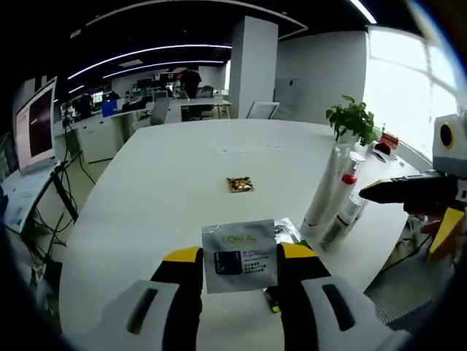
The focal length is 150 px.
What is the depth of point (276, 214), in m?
0.323
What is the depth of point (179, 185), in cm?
39.4
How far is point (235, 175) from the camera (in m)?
0.448
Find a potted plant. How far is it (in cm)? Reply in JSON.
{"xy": [352, 124], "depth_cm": 71.4}
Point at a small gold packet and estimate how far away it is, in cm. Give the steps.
Location: (242, 184)
Edges: (228, 185), (252, 184)
Size in the image = sqrt((252 - 228)**2 + (185 - 184)**2) = 24 px
Real size ~ 6.4 cm
Depth = focal length * real size / size in the image = 150 * 6.4 / 24 = 40.0 cm
